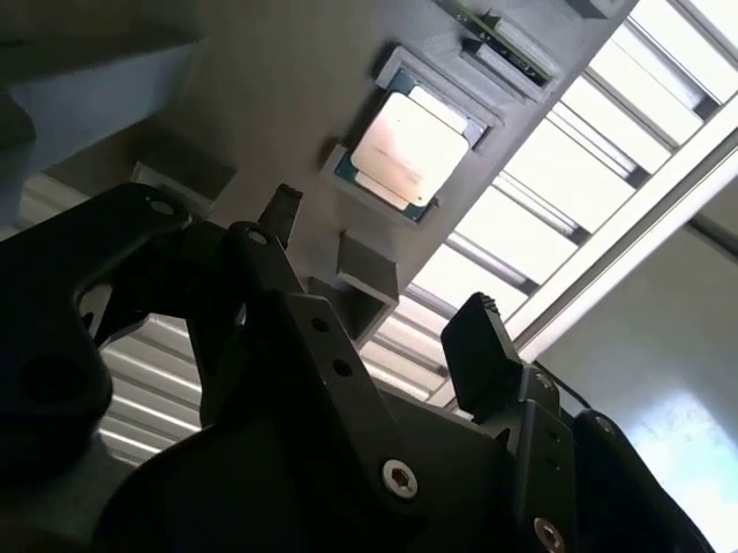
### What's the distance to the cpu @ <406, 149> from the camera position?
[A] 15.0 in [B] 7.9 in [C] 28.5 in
[B]

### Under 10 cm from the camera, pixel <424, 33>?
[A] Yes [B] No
[B]

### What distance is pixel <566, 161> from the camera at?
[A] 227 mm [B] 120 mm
[A]

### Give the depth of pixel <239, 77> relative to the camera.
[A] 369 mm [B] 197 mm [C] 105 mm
[B]

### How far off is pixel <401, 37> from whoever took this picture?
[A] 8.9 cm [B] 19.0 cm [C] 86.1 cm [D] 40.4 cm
[B]

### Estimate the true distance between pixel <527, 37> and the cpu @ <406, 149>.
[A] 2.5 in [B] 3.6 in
[A]

